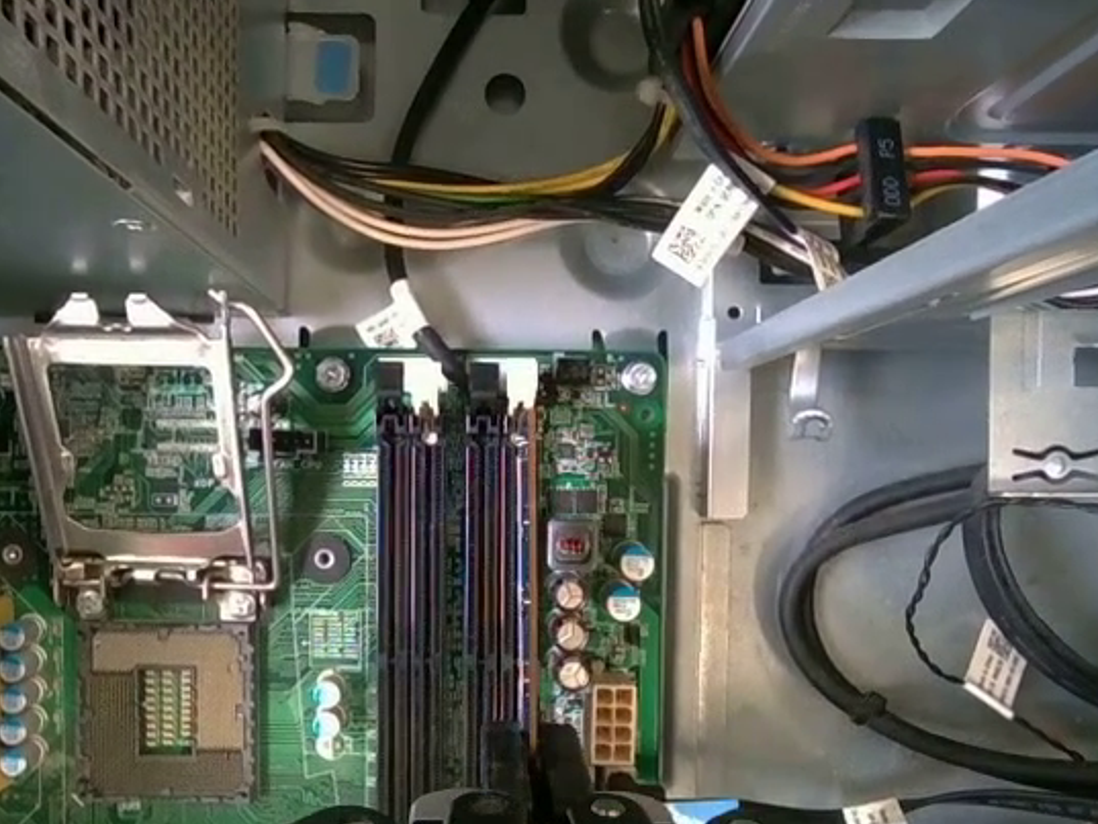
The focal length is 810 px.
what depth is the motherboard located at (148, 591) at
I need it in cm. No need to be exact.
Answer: Somewhere near 19cm.
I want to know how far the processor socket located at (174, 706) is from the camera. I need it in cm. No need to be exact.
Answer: Approximately 19cm.
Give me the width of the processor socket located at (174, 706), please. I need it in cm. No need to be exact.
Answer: It's about 4cm across.
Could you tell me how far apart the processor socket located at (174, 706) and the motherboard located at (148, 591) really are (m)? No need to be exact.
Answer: Estimated: 0.03m.
